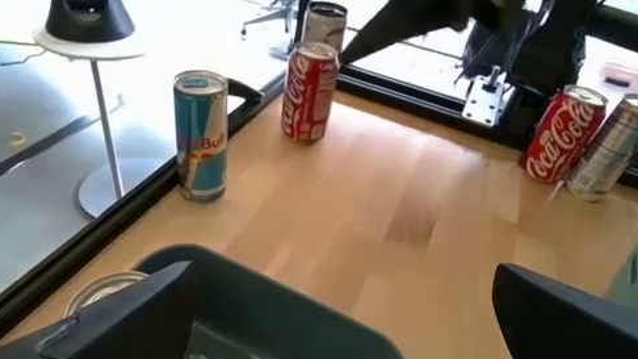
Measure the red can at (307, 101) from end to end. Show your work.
True size ≈ 12.6 cm
Edge pixels: (301, 140), (317, 42)
Size in pixels = √((317 - 301)² + (140 - 42)²) = 99 px
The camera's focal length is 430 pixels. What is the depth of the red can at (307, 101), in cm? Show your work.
Depth = focal length · true size / size in pixels = 430 · 12.6 / 99 = 54.7 cm
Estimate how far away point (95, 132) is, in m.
1.972
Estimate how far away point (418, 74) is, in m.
0.778
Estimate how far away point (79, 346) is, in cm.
6.4
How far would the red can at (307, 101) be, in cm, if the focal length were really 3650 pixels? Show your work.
Depth = focal length · true size / size in pixels = 3650 · 12.6 / 99 = 464.5 cm
